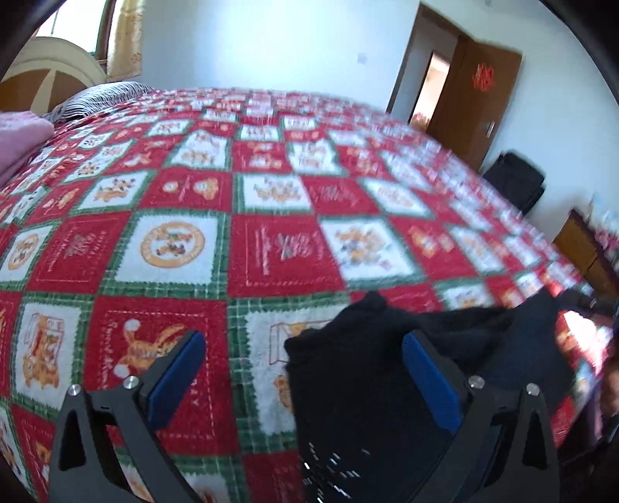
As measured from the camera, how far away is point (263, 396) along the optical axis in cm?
11.3

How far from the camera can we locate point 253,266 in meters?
0.174

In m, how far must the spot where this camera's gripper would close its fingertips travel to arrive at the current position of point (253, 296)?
0.043

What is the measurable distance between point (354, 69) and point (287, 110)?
6.173 feet

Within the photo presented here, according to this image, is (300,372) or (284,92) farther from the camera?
(284,92)

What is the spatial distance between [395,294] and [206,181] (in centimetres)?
22.8

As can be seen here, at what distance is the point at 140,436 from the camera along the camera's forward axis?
0.124 feet

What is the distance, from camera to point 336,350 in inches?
4.95

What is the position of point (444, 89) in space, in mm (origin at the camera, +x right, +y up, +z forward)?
(1800, 2209, 1967)

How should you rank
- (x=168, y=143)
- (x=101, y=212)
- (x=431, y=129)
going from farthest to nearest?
(x=431, y=129) > (x=168, y=143) > (x=101, y=212)

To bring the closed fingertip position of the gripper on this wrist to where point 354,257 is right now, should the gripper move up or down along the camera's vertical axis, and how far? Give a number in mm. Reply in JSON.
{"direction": "up", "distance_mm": 40}

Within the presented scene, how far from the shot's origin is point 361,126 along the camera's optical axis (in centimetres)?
63.0

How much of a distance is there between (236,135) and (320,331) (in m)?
0.401

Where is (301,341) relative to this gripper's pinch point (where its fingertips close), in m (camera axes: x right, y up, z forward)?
(0.000, -0.010, 0.002)

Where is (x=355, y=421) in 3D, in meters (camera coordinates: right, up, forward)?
(0.028, -0.082, 0.101)

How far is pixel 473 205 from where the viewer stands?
1.359 feet

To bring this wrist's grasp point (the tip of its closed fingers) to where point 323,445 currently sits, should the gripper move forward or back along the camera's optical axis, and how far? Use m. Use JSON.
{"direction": "back", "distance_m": 0.038}

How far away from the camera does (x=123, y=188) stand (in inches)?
7.94

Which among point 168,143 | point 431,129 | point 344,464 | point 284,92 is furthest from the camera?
point 431,129

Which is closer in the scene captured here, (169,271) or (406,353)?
(406,353)

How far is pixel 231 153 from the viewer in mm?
323

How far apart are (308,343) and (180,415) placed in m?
0.084

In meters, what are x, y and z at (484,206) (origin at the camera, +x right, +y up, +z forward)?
(0.436, 0.138, 0.432)

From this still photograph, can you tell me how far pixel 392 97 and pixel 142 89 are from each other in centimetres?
237.1

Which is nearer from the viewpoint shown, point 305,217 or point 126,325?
point 126,325

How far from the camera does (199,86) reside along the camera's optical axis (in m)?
1.567

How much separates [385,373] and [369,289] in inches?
3.05
